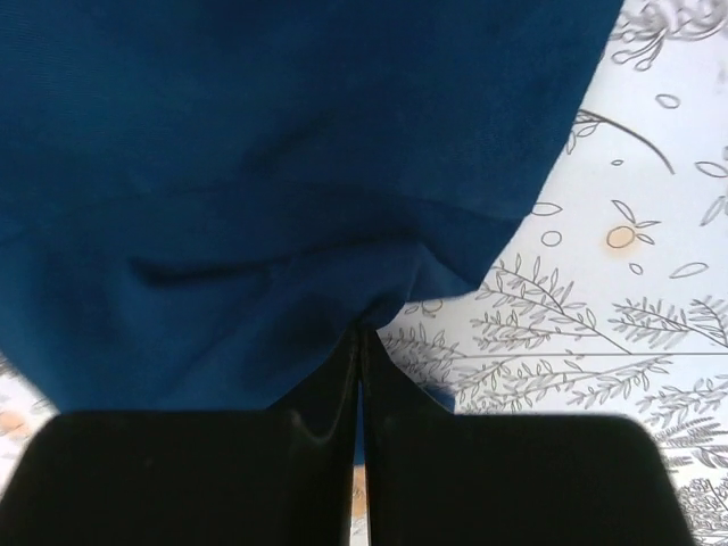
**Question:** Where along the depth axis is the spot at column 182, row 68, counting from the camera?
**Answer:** approx. 4.4 inches

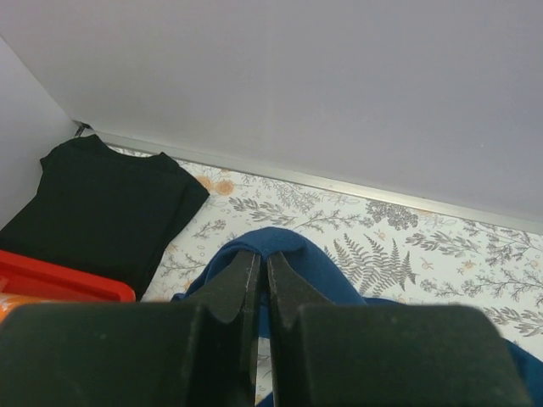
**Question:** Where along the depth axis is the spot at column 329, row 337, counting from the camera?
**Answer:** approx. 1.2 inches

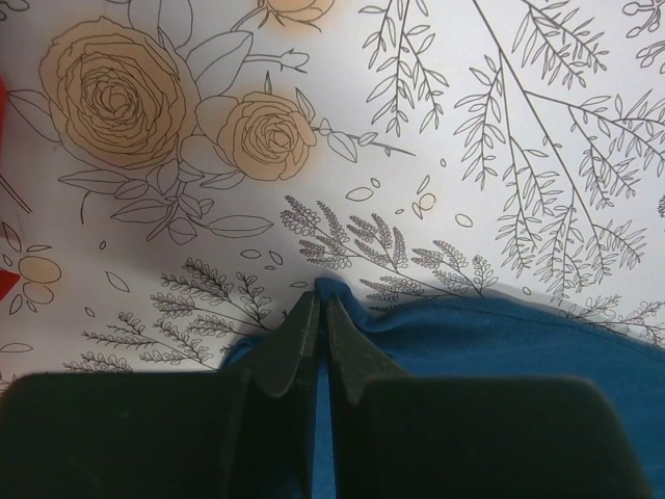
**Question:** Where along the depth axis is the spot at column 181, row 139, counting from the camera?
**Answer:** approx. 4.6 inches

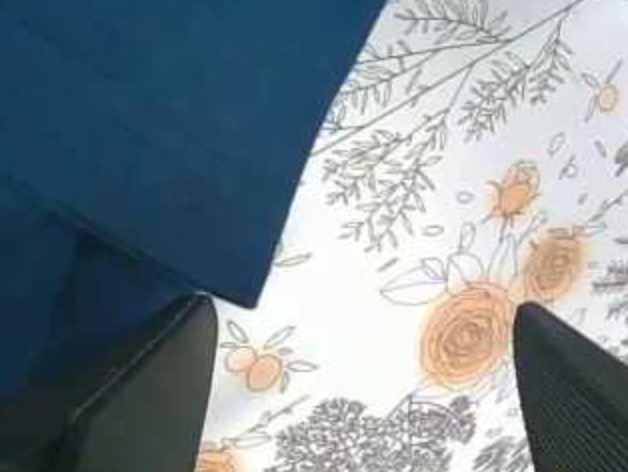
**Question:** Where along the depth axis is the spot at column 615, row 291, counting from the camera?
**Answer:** approx. 12.0 inches

